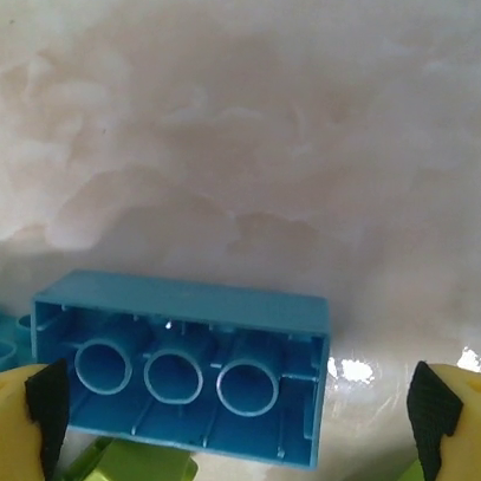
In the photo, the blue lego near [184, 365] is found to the left of the gripper.
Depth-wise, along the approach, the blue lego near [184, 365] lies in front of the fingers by 10 mm.
